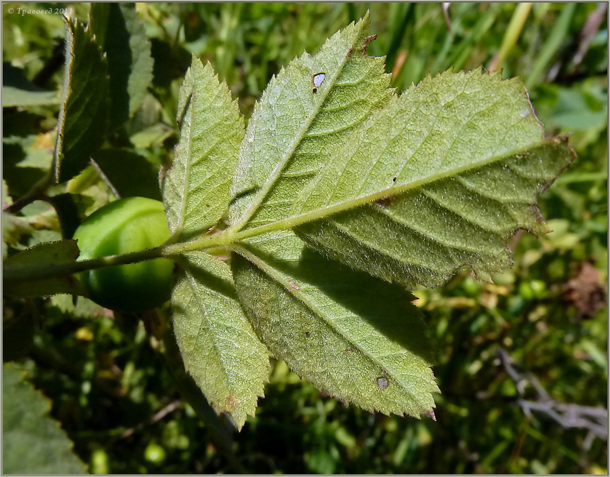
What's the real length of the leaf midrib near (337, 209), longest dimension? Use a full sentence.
The estimate for the length of the leaf midrib near (337, 209) is 43 mm.
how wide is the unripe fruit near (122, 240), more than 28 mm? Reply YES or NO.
NO.
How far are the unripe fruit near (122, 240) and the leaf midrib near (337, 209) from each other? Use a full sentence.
distance from the unripe fruit near (122, 240) to the leaf midrib near (337, 209) is roughly 31 mm
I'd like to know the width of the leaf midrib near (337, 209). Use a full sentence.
To fit around the leaf midrib near (337, 209), the fingers should spread 1 mm.
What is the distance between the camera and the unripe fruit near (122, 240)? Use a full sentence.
The picture puts the unripe fruit near (122, 240) at a depth of 86 mm.
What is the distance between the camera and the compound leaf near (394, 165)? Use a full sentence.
From the look of it, the compound leaf near (394, 165) is 70 mm from the camera.
